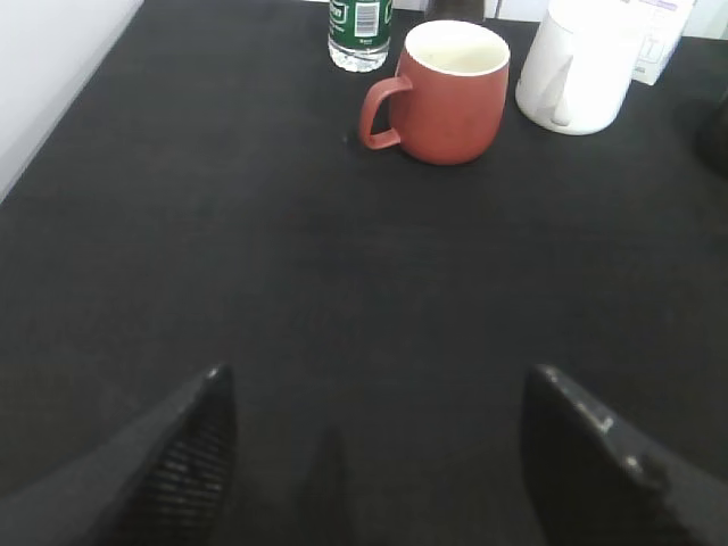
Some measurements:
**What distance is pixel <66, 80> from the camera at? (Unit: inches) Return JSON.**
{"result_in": 20.5}

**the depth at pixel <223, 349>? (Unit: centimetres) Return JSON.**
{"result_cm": 32.2}

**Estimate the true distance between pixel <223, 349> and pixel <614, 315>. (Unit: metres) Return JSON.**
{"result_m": 0.241}

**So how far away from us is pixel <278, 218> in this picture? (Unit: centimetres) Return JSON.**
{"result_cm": 39.3}

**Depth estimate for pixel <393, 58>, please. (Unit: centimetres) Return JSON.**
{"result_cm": 55.6}

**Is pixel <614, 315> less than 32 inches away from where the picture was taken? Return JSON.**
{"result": true}

